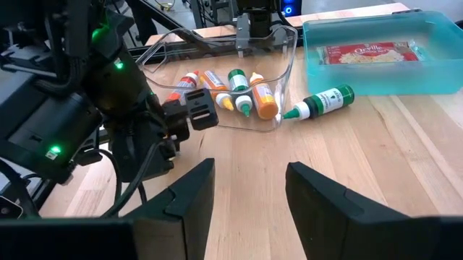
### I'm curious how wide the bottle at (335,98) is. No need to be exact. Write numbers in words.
Three centimetres.

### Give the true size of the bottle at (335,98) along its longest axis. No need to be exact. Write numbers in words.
Twelve centimetres.

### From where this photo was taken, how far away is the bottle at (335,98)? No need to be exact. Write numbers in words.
Thirty-seven centimetres.

